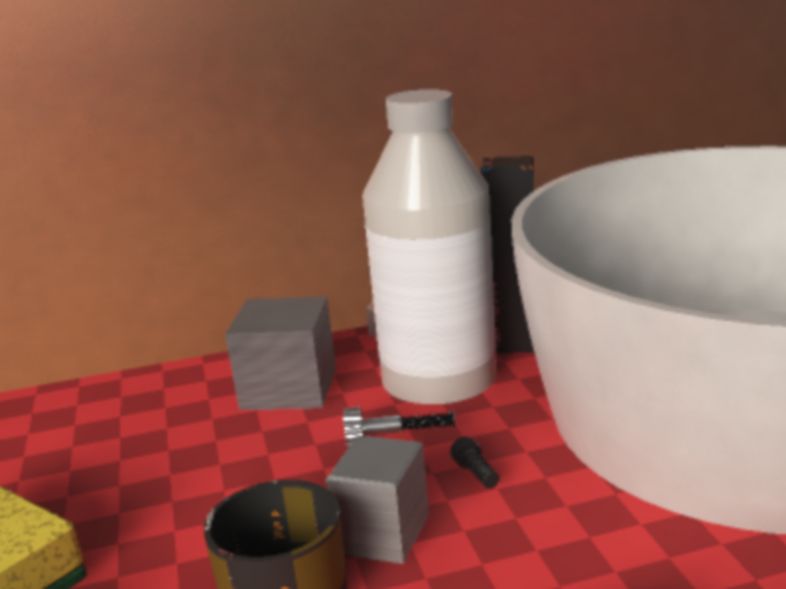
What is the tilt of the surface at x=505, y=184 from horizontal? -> 90 degrees
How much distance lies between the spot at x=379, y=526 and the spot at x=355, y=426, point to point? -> 7.9 cm
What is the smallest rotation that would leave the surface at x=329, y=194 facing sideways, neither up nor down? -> 0 degrees
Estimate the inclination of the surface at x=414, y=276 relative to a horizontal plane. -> 90 degrees
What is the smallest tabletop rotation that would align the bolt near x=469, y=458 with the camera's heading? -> 19 degrees
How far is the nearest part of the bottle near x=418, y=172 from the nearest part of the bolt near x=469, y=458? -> 5.1 cm
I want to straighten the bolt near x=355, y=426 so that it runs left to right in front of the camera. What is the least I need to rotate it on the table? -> 2 degrees
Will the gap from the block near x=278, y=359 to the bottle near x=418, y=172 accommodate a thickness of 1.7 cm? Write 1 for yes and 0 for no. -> 1
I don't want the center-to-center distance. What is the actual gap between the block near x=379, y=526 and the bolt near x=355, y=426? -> 4.0 cm
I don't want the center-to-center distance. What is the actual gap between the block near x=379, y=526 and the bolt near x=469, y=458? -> 2.6 cm
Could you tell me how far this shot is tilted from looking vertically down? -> 68 degrees
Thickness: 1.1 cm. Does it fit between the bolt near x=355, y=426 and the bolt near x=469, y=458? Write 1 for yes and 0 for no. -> 1
